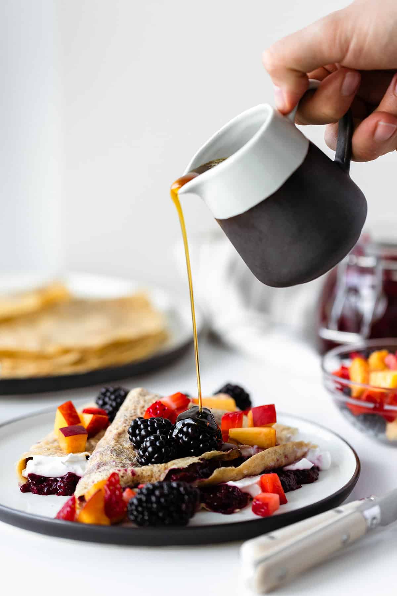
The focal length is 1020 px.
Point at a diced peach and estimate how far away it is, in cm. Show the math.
Location: (254, 436)
Edge pixels: (228, 434), (275, 438)
Apparent size = √((275 - 228)² + (438 - 434)²) = 47 px
Real size ≈ 2.4 cm
Depth = focal length × real size / apparent size = 1020 × 2.4 / 47 = 52.1 cm
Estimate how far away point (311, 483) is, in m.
0.511
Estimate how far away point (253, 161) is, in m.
0.464
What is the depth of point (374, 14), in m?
0.486
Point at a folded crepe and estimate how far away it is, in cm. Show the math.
Location: (136, 473)
Edge pixels: (94, 450), (303, 456)
Apparent size = √((303 - 94)² + (456 - 450)²) = 209 px
Real size ≈ 10.4 cm
Depth = focal length × real size / apparent size = 1020 × 10.4 / 209 = 50.8 cm
